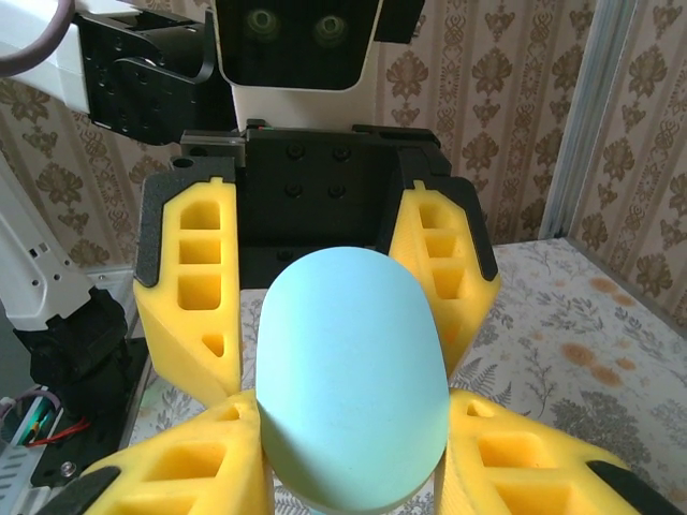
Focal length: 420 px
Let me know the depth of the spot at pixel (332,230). 17 cm
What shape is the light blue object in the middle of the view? It is a smooth, elongated oval.
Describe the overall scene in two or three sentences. Yellow gripper fingers surround a smooth light blue object in the foreground. Behind them are black and white robot parts and a surface with a grey floral and leafy print. The walls in the background have beige wallpaper with brown ornamental motifs.
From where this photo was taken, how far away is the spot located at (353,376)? 8 cm
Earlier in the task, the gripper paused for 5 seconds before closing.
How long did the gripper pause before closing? 5 seconds
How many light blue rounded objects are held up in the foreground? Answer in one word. One
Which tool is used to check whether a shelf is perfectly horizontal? A spirit level
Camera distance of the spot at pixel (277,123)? 16 cm
